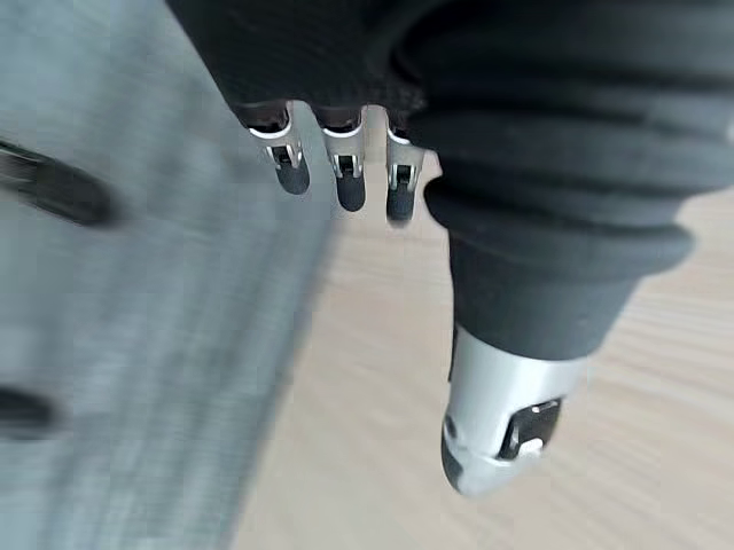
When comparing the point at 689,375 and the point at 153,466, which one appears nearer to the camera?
the point at 689,375

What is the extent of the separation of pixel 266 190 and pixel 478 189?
0.64m

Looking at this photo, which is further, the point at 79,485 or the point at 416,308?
the point at 79,485

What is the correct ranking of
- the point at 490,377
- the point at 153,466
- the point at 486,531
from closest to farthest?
the point at 490,377 < the point at 486,531 < the point at 153,466

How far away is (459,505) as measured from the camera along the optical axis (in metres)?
0.32

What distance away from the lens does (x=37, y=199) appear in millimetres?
478

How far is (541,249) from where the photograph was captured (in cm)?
5.4

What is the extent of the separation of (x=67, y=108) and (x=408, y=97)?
0.62 m

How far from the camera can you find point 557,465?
26.0 cm

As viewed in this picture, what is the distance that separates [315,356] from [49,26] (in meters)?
0.56

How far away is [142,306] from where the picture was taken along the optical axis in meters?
0.57

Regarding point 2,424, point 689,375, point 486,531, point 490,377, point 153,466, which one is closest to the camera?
point 490,377

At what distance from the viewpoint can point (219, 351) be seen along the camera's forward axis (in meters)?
0.64

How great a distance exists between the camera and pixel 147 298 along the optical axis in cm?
57.1

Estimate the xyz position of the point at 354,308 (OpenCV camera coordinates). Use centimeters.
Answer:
(-2.8, 2.0, 51.2)

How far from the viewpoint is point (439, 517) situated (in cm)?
33.1

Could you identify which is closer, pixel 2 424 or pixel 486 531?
pixel 486 531

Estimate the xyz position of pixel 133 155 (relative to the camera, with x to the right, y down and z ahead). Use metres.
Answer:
(-0.353, -0.205, 0.527)

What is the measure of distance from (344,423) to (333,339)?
12.5 centimetres

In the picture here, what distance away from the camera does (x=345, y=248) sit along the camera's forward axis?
57.8cm

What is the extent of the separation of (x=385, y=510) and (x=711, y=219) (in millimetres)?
370

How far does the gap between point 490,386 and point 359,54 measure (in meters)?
0.07

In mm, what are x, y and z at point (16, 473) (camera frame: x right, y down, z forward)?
(-526, 263, 519)
